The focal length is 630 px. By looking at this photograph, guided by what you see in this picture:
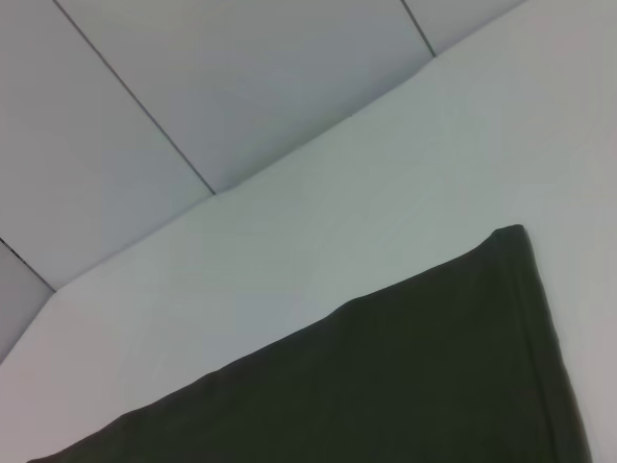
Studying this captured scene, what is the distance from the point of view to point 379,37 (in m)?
0.837

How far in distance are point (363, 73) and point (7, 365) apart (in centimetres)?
70.1

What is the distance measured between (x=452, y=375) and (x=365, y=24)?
1.911ft

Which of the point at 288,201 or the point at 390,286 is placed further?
the point at 288,201

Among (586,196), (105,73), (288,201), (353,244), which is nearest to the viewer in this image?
(586,196)

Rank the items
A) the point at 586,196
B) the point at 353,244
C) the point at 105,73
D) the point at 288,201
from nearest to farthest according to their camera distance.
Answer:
1. the point at 586,196
2. the point at 353,244
3. the point at 288,201
4. the point at 105,73

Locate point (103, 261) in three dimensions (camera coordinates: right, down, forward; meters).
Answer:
(-0.358, 0.052, 1.108)

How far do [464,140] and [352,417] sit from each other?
1.039 feet

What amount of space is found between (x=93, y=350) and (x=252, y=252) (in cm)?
25.5

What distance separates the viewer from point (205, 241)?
85.6 centimetres

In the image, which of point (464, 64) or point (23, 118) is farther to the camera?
point (23, 118)

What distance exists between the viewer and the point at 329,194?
0.707m

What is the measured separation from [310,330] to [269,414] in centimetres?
8.1

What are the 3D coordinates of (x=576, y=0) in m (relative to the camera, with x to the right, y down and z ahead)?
(0.300, -0.258, 0.714)

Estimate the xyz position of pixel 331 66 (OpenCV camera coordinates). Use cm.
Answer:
(3.2, -22.5, 86.4)

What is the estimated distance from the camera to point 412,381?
383 millimetres

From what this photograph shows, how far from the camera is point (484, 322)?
38.5 cm

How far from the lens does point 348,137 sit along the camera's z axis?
828 mm

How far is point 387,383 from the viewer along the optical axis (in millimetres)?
397

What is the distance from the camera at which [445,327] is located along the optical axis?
0.403 metres

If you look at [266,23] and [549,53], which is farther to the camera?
[266,23]

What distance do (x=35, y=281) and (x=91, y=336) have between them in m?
0.365

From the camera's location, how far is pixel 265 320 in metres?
0.567
